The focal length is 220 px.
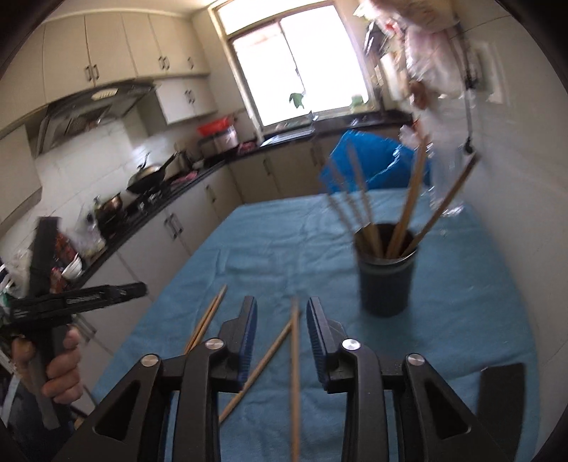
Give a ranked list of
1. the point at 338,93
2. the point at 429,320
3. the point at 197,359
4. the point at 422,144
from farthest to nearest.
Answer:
1. the point at 338,93
2. the point at 429,320
3. the point at 422,144
4. the point at 197,359

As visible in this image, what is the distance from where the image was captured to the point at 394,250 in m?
0.239

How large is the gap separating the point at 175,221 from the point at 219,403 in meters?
1.169

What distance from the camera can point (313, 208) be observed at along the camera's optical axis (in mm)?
562

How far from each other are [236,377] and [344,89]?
214.9 centimetres

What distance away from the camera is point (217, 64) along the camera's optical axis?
155.3 centimetres

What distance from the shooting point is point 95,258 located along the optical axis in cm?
74.2

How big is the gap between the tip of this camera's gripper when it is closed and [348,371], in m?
0.066

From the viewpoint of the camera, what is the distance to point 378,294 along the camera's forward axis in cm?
23.1

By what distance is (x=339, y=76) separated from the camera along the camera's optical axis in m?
1.461

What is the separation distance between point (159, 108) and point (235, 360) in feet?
6.216

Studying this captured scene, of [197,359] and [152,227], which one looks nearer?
[197,359]

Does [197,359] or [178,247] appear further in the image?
[178,247]

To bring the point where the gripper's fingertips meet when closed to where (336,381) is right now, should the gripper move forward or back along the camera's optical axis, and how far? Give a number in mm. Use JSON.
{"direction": "back", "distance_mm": 64}

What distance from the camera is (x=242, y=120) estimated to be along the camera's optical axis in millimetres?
1904

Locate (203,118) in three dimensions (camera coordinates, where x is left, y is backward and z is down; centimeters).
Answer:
(82.6, -197.9, -138.6)

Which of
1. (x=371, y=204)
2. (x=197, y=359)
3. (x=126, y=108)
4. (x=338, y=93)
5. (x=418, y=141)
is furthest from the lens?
(x=338, y=93)

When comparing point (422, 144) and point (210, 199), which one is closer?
point (422, 144)

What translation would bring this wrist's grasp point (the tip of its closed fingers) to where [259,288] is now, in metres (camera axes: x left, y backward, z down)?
(0.036, -0.248, 0.038)

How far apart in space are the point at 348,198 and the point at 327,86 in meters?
1.950

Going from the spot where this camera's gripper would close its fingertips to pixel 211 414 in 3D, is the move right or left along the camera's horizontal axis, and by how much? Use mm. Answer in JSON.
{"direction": "left", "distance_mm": 21}

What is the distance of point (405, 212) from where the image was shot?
0.735 ft

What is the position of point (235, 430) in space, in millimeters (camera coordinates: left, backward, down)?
(50, -179, 212)

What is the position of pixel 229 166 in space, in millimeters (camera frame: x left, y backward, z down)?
(414, -1682, -656)

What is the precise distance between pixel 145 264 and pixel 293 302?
0.984 metres

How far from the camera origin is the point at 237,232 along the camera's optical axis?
22.93 inches

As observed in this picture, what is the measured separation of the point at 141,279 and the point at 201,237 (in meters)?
0.535
